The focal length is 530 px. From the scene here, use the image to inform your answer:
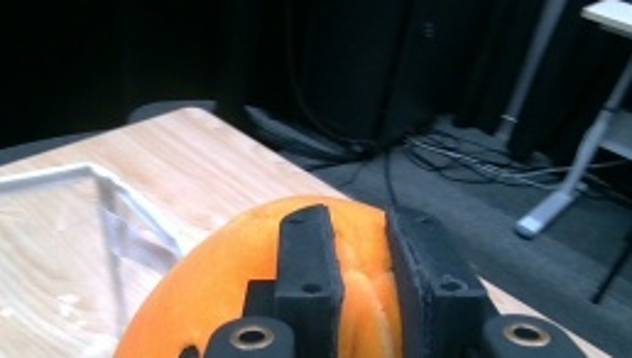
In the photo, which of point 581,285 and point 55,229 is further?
point 581,285

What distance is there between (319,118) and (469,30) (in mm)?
691

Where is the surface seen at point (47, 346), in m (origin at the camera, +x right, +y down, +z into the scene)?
(-0.231, 0.144, 0.446)

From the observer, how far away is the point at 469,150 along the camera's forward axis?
7.145 ft

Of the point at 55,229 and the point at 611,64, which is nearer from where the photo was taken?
the point at 55,229

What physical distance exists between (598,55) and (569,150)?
373mm

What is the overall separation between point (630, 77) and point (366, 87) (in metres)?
0.82

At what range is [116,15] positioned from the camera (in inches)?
56.77

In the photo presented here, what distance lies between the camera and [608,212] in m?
1.98

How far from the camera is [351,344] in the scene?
84 millimetres

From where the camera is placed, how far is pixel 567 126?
208.5 cm

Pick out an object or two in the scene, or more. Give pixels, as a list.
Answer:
- orange plush toy (209, 322)

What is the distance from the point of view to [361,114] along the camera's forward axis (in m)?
1.84

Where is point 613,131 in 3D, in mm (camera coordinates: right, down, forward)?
(1022, -163, 1844)

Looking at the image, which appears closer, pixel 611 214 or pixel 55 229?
pixel 55 229

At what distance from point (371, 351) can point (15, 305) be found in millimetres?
493

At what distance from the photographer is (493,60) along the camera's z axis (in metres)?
2.19

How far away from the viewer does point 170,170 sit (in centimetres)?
68.6
